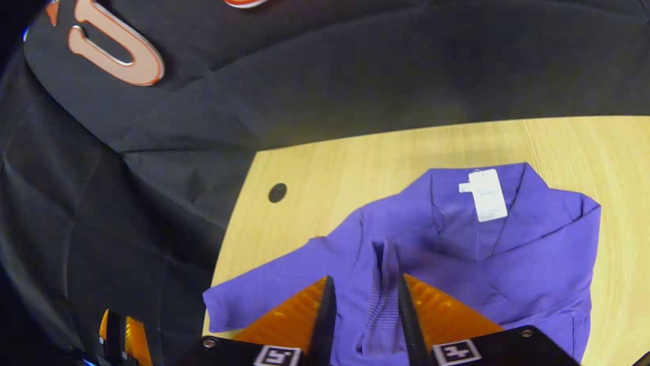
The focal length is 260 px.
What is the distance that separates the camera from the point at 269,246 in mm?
508

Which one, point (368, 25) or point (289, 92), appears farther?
point (289, 92)

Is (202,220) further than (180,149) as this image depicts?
Yes

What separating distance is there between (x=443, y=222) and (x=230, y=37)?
42.3 cm

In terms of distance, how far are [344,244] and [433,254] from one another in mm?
152

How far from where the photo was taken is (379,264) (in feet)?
1.19

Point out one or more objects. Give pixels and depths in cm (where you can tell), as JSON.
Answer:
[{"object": "purple garment", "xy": [522, 258], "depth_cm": 26.4}, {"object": "wooden table", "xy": [642, 202]}]

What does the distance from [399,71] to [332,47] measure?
9.9cm

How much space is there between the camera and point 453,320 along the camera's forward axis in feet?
0.27

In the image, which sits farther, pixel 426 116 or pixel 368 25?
pixel 426 116

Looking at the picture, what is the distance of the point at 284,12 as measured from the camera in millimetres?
222

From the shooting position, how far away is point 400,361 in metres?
0.26

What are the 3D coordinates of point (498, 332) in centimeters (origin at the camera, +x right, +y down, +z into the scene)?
(5.9, 6.1, 6.0)

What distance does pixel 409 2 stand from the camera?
0.615 ft

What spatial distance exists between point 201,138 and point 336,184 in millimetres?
347

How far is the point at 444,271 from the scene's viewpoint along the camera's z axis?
311 mm

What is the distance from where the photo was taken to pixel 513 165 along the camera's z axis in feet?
1.11

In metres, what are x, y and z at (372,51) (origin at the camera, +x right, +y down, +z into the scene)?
(0.053, -0.184, 0.276)
